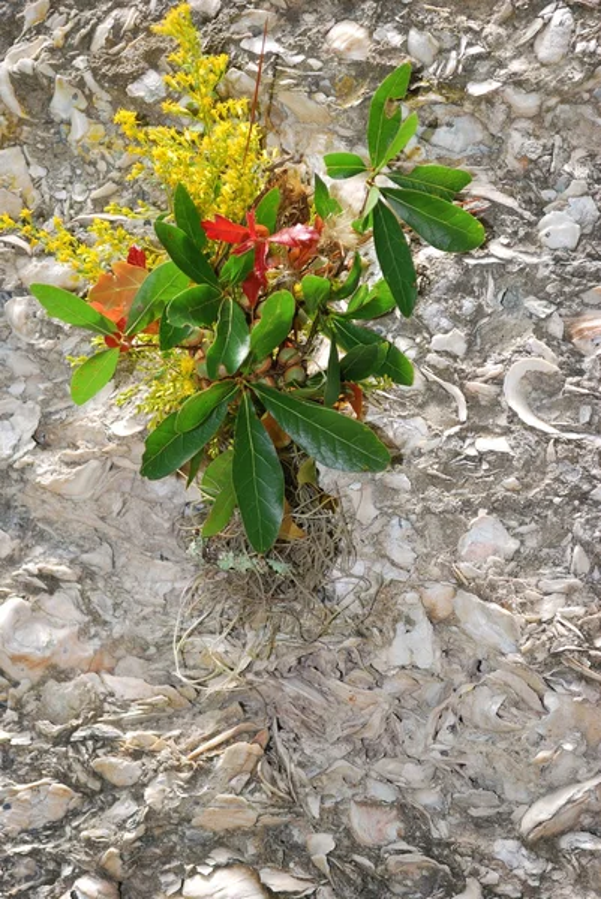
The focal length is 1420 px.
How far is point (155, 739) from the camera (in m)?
1.103
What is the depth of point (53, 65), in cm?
121.3
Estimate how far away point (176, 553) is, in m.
1.163
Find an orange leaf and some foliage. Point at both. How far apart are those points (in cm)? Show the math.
Orange leaf: at (117, 289), depth ~ 100.4 cm
Foliage: at (261, 300), depth ~ 100.1 cm
Difference in the image plane ~ 10.2 cm
Depth difference = 100.4 - 100.1 = 0.3 cm
Straight-line distance = sqrt(difference in the image plane**2 + depth difference**2) = sqrt(10.2**2 + 0.3**2) = 10.2 cm
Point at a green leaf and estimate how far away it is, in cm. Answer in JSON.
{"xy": [257, 478], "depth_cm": 97.1}
